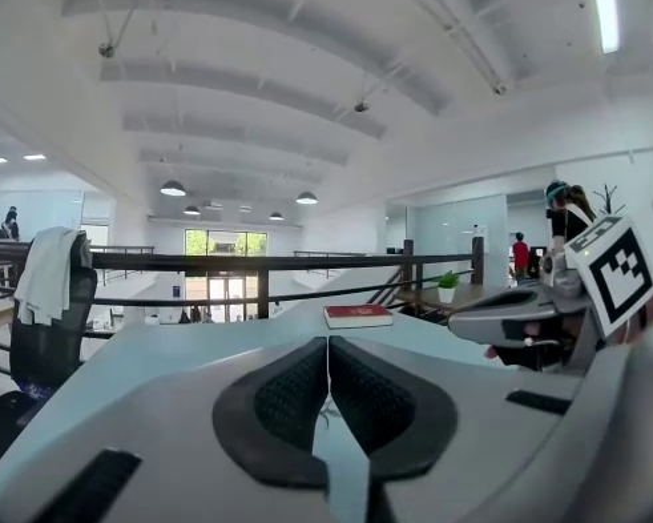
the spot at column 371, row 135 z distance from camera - 394.8 centimeters
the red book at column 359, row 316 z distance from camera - 83.8 centimeters
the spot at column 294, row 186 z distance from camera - 623.5 centimeters
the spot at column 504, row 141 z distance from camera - 216.7 centimeters
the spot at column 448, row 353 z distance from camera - 55.4 centimeters
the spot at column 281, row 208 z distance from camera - 633.8 centimeters
